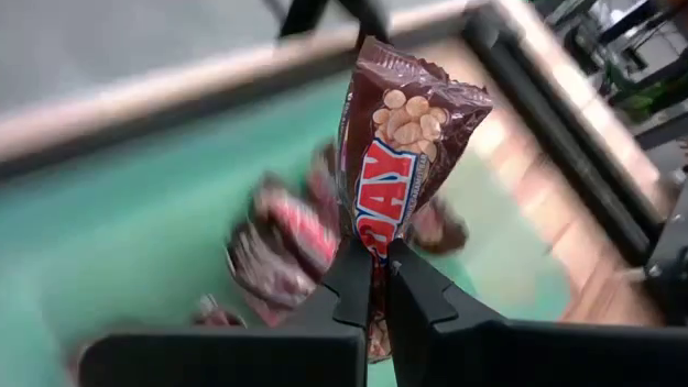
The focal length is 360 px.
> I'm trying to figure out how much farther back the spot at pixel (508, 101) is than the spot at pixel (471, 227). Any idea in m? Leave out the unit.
0.088
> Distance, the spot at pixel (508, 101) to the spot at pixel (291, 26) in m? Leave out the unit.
0.239
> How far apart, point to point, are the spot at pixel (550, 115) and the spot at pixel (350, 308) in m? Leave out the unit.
0.409
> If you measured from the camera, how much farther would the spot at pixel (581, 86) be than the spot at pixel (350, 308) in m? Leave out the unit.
0.398
